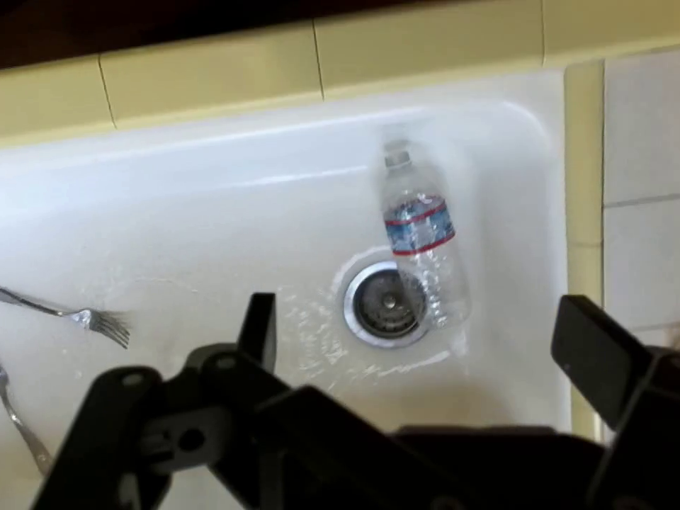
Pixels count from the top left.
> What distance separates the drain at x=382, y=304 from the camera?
616 mm
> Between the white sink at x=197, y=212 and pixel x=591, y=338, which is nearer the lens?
pixel x=591, y=338
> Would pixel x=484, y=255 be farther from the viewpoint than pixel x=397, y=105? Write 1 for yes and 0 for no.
1
